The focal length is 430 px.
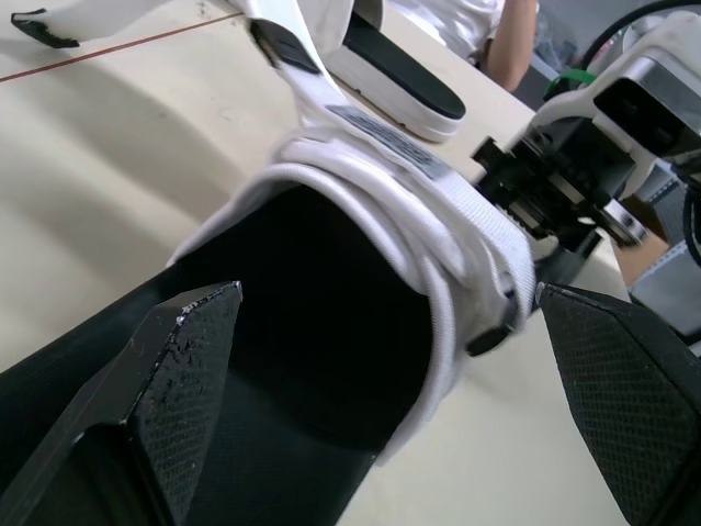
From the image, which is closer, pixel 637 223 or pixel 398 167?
pixel 398 167

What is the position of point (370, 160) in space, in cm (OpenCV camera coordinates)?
(0.5, -2.6, 11.0)

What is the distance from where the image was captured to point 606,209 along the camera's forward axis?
192 mm

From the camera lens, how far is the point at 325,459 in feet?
0.392

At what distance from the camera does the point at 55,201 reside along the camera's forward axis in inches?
5.69

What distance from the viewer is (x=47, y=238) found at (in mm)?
134

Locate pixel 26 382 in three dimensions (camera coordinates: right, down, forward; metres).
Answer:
(-0.078, 0.029, 0.102)

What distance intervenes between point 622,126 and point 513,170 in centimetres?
4.8

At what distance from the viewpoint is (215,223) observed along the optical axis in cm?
13.4

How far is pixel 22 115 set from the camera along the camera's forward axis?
16.1 centimetres

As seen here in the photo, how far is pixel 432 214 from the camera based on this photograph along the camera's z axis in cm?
10.5

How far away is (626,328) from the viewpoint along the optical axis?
0.072m

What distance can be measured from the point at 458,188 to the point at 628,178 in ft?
0.445

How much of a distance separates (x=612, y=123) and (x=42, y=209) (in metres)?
0.226

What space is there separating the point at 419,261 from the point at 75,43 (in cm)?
19.9

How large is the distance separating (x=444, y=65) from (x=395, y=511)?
49.4 centimetres

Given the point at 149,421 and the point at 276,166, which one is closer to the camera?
the point at 149,421

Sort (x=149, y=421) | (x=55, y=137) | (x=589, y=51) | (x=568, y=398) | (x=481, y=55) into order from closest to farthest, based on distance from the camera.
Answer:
(x=149, y=421) → (x=568, y=398) → (x=55, y=137) → (x=589, y=51) → (x=481, y=55)

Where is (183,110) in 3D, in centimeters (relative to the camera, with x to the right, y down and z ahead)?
(-8.2, -7.5, 21.1)

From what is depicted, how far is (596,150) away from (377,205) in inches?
5.49

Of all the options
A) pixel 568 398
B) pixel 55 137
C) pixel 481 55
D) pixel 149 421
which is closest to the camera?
pixel 149 421

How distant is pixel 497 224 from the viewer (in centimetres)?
10.5

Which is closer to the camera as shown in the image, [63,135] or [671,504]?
[671,504]
